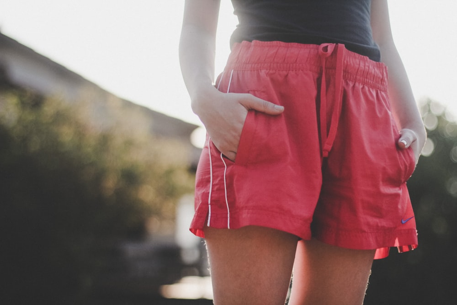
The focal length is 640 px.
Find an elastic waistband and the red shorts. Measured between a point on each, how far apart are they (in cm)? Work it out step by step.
Elastic waistband: pixel (305, 61), depth ≈ 121.5 cm
Red shorts: pixel (311, 151), depth ≈ 116.9 cm
Gap in the image plane ≈ 16.9 cm
Depth gap = 121.5 - 116.9 = 4.6 cm
Straight-line distance = √(gap in the image plane² + depth gap²) = √(16.9² + 4.6²) = 17.5 cm
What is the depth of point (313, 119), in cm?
118.2
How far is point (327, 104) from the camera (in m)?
1.208
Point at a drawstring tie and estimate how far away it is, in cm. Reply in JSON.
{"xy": [337, 97], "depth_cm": 119.5}
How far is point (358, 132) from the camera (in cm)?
120.0
